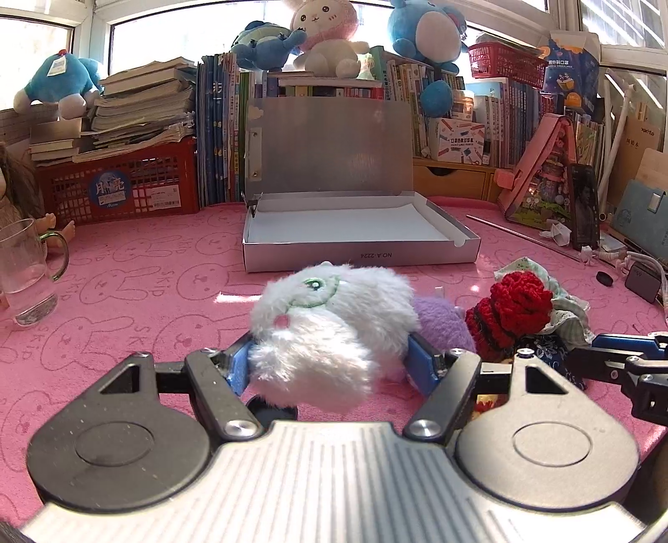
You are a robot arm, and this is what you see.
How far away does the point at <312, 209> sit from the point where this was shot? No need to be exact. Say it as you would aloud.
fifty-four centimetres

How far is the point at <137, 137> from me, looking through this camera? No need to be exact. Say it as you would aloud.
forty-three centimetres

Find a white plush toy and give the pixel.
<330, 322>

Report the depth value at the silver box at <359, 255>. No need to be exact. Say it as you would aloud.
thirty-five centimetres

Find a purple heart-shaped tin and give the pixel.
no purple heart-shaped tin in this image

